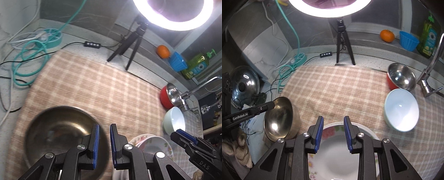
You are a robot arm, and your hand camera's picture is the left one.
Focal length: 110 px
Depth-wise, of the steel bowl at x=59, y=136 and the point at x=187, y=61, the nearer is the steel bowl at x=59, y=136.
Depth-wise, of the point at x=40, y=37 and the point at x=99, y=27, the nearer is the point at x=40, y=37.
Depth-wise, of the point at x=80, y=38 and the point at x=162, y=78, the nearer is the point at x=80, y=38.
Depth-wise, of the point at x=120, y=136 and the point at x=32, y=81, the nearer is the point at x=120, y=136.
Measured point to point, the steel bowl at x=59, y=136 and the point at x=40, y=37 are 33.0 centimeters apart.
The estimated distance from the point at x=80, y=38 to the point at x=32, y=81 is 29.8 centimeters.
